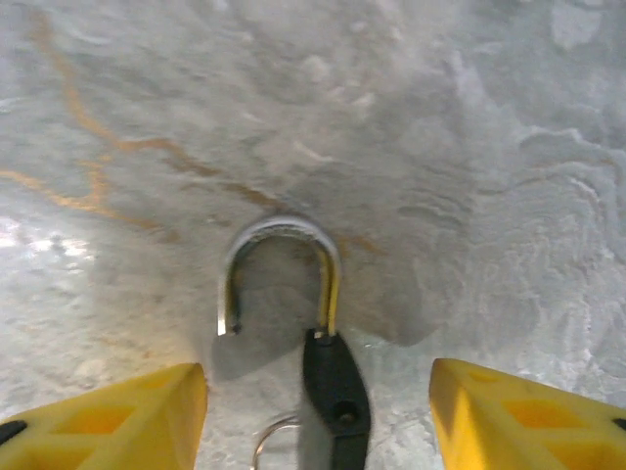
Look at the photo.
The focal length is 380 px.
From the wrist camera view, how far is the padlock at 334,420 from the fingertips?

About 2.4 cm from the padlock at 334,420.

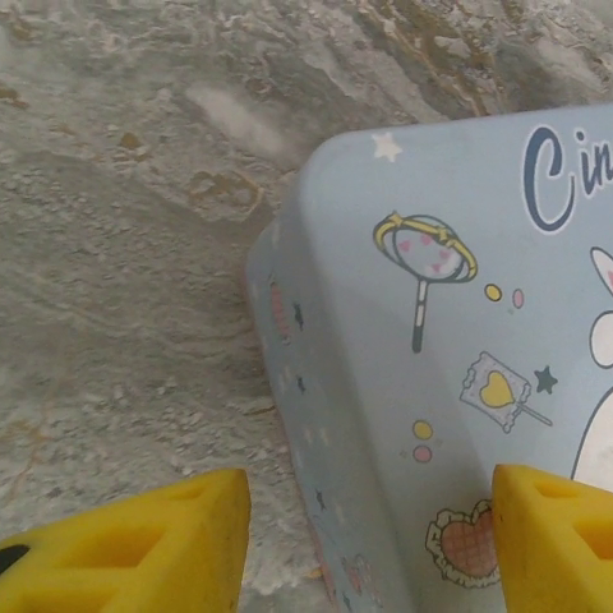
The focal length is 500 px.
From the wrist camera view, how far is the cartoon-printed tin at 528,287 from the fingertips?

About 5.2 cm from the cartoon-printed tin at 528,287.

